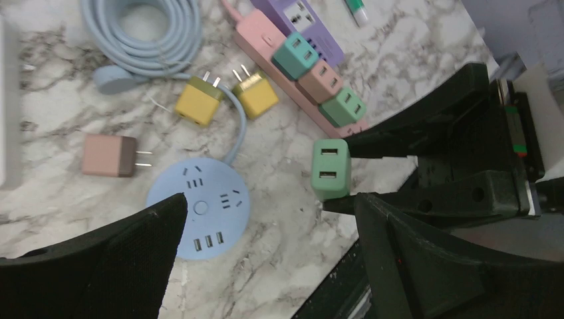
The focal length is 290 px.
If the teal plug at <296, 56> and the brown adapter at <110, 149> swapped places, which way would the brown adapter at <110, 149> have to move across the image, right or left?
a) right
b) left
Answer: a
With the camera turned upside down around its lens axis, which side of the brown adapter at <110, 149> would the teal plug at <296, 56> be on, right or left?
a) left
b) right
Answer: a
